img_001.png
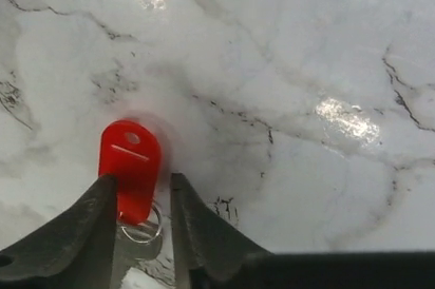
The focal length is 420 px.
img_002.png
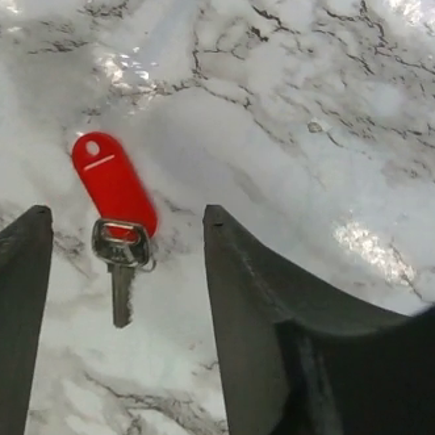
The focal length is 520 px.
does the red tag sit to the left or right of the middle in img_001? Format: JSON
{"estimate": "left"}

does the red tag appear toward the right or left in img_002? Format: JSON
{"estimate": "left"}

